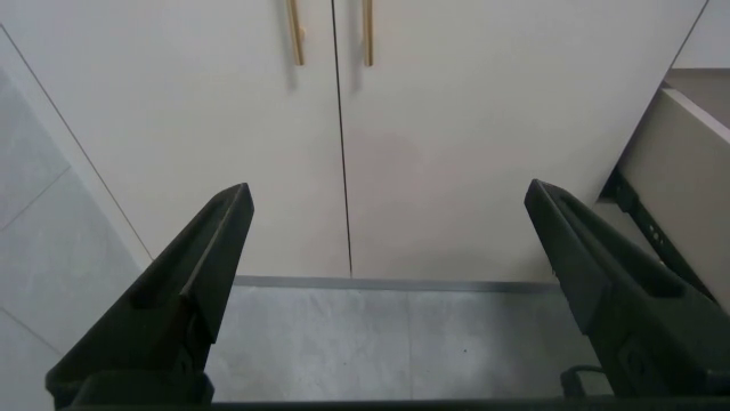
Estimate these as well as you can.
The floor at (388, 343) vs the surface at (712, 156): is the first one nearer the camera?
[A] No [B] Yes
A

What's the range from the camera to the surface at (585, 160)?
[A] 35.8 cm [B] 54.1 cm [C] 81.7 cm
B

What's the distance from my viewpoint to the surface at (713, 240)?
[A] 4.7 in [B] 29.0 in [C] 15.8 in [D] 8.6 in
C

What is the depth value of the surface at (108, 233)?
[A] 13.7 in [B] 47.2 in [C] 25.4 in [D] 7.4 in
C

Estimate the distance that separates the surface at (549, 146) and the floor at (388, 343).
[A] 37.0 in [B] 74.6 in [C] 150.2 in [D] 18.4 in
D

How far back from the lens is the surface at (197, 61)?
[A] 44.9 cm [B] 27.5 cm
A

